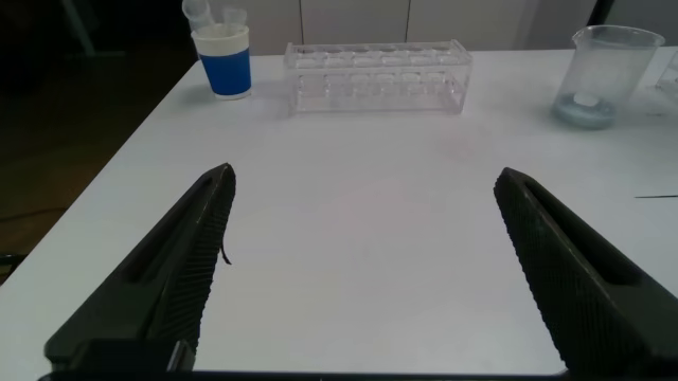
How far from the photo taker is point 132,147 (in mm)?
416

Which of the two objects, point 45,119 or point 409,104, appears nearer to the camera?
point 409,104

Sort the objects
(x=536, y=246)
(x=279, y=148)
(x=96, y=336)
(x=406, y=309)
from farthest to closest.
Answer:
(x=279, y=148), (x=406, y=309), (x=536, y=246), (x=96, y=336)

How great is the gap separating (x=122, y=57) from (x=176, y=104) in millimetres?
2989

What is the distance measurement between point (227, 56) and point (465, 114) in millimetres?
334

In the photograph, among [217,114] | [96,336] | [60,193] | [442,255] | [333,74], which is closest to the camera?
[96,336]

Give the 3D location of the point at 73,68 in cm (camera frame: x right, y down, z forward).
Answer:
(-208.8, -97.5, 272.9)

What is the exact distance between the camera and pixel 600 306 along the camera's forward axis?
0.069m

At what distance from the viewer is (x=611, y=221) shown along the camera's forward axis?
1.010ft

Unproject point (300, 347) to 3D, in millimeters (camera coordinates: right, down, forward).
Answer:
(-22, 106, 227)

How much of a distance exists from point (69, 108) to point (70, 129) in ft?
1.015

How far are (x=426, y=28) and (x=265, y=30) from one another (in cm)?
59.3

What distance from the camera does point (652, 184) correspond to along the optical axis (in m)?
0.345

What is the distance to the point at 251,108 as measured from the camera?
19.18 inches

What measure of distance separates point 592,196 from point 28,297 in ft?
1.643

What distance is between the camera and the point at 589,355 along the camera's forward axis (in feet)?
0.236

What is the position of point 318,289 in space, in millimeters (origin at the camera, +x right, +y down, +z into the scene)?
(-11, 76, 261)

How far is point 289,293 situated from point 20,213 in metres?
1.803

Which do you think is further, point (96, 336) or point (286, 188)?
point (286, 188)

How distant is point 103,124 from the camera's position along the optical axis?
6.718ft

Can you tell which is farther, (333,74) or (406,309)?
(333,74)

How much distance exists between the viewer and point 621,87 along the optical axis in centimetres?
39.2

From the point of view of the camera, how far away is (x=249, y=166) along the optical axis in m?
0.382
